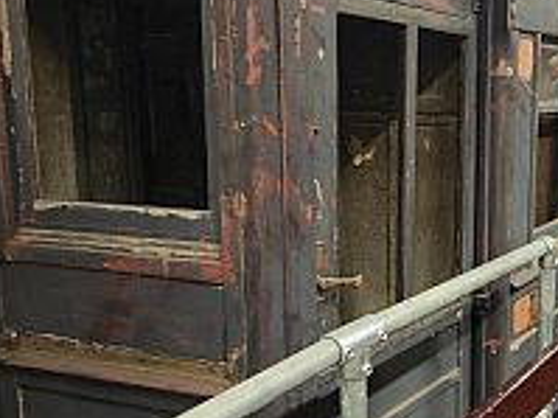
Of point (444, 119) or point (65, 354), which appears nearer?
point (65, 354)

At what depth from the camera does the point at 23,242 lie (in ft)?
6.77

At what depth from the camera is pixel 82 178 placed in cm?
236

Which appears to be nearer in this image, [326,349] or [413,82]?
[326,349]

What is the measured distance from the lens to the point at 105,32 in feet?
8.14

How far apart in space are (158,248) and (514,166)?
135cm

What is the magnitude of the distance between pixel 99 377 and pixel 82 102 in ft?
2.78

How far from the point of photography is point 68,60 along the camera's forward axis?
2.26 metres

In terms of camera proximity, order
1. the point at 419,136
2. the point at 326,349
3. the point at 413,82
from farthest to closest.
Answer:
the point at 419,136
the point at 413,82
the point at 326,349

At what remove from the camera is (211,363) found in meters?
1.85

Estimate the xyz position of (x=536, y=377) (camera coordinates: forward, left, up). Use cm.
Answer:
(217, -85, -55)

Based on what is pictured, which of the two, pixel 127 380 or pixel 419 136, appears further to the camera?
pixel 419 136

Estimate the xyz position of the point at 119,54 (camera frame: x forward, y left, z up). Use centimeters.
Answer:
(254, 49, 52)

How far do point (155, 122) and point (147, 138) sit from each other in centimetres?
9

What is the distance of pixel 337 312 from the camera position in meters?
2.19

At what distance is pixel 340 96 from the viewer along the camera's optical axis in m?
2.49

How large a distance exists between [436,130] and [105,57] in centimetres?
115

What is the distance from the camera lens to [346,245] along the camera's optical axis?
254 cm

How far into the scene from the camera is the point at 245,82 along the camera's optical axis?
169 centimetres

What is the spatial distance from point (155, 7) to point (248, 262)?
126cm

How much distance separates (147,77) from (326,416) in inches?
56.8

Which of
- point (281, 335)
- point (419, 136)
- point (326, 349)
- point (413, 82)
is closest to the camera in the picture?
point (326, 349)

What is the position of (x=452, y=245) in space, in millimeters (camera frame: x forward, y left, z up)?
(2559, -662, -137)
